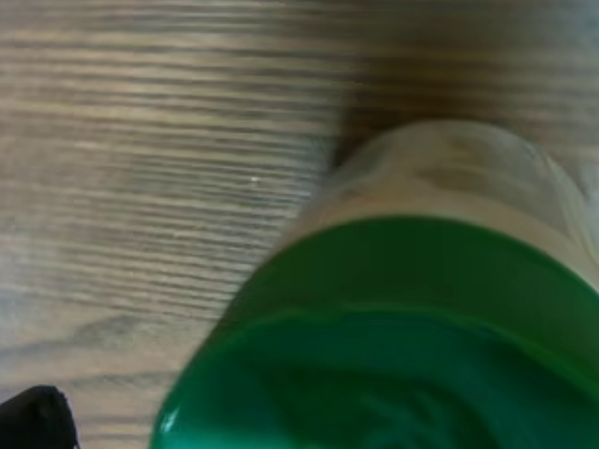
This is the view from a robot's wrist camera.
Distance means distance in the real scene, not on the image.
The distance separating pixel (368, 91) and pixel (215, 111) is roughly 0.040 m.
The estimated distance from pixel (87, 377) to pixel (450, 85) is 0.147 m.
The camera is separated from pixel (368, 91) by 0.139 m.
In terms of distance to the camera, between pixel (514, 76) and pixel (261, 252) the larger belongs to pixel (261, 252).
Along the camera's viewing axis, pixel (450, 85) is 0.133 m out.
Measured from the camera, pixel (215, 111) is 0.153 m away.
